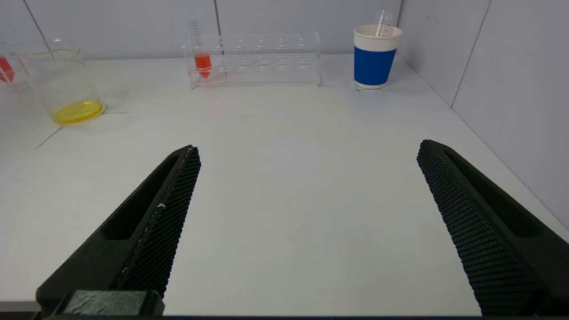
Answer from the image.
between the spot at pixel [279, 256] and the spot at pixel [466, 46] which is further from camera
Return JSON. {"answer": "spot at pixel [466, 46]"}
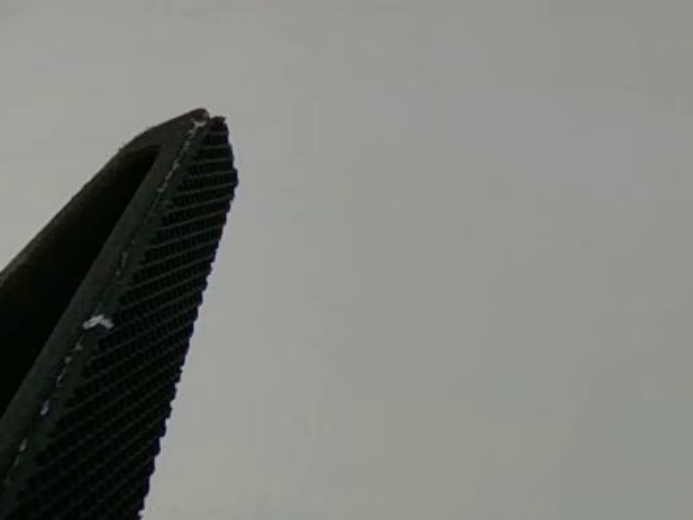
between the spot at pixel [300, 280] and the spot at pixel [178, 517] which is further from camera
Return JSON. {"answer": "spot at pixel [300, 280]"}
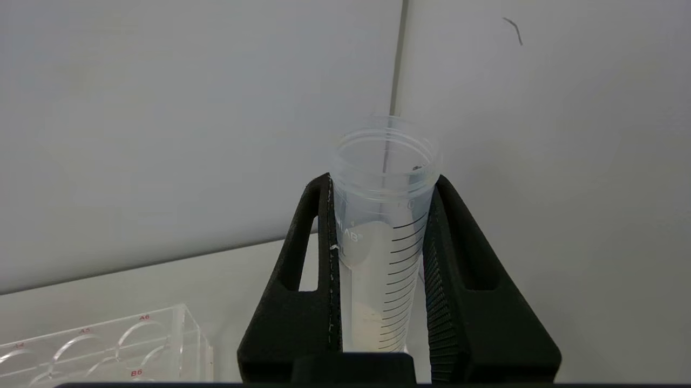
between the spot at pixel [325, 30] and the spot at pixel [398, 83] which is further from camera
Return JSON. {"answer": "spot at pixel [398, 83]"}
